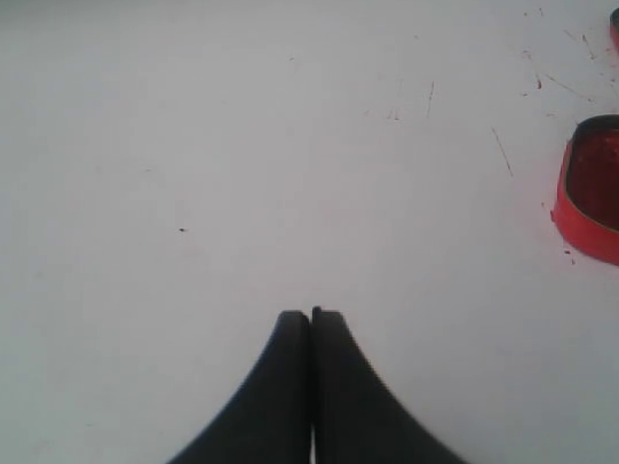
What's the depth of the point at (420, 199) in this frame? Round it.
0.33 m
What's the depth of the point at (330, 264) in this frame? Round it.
0.29 m
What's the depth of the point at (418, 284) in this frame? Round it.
0.28 m
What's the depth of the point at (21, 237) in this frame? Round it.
0.31 m
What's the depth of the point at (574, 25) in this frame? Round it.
0.44 m
